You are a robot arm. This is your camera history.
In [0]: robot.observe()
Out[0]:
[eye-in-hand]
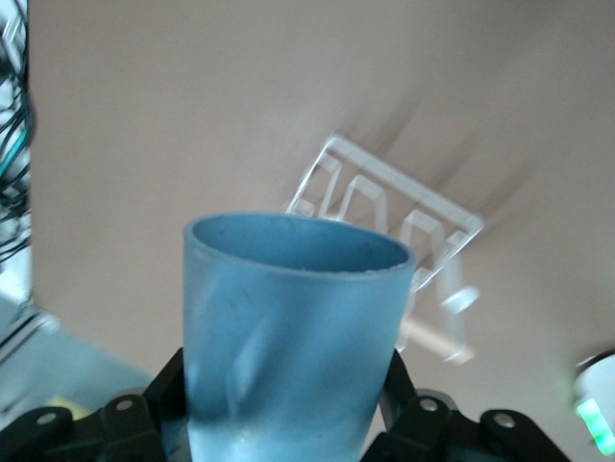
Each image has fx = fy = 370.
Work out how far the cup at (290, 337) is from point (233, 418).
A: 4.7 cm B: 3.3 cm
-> B: 3.3 cm
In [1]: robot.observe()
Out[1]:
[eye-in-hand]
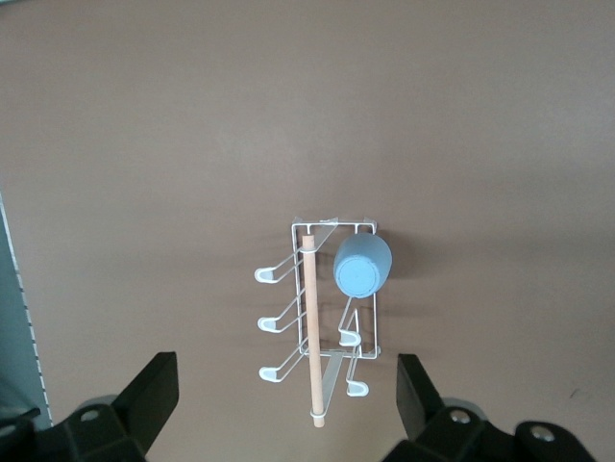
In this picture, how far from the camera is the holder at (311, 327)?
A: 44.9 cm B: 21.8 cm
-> A: 44.9 cm
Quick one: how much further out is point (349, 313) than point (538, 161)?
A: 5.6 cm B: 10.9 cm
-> B: 10.9 cm
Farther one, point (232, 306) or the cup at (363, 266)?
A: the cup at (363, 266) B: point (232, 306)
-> B: point (232, 306)
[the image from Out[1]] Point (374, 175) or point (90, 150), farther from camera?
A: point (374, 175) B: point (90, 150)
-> B: point (90, 150)
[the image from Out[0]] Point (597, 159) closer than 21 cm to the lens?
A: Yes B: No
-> B: No
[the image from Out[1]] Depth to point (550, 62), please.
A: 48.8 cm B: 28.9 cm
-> A: 48.8 cm
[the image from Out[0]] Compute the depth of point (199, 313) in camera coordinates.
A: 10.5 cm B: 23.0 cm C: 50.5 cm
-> A: 10.5 cm
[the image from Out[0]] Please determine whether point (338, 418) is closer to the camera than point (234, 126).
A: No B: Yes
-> B: Yes
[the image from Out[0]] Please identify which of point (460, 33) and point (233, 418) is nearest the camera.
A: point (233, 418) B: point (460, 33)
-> A: point (233, 418)
